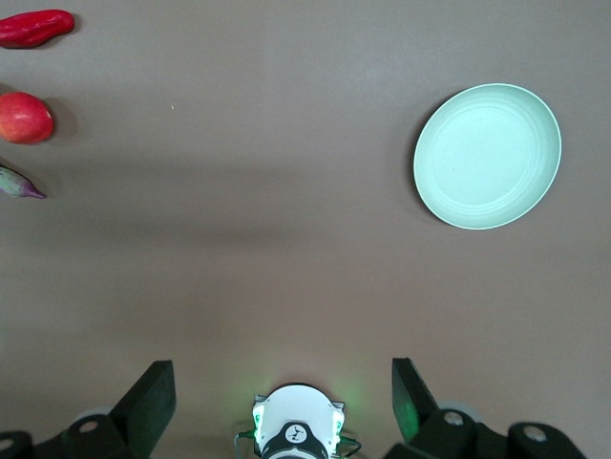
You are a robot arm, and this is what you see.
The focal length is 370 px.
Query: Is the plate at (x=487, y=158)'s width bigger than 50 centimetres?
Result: no
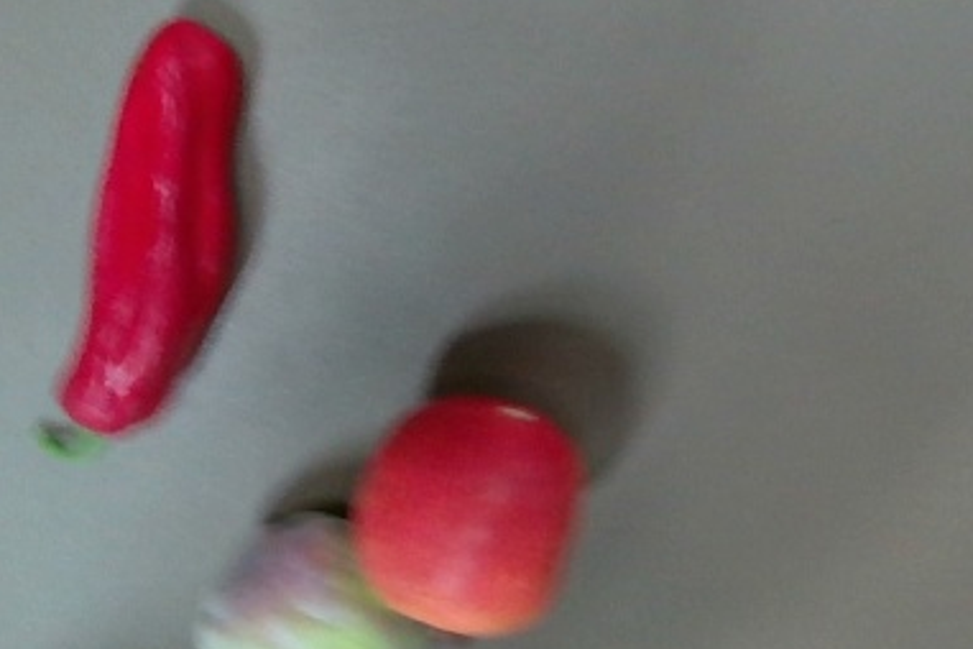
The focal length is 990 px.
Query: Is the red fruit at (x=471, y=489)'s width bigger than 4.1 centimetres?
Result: yes
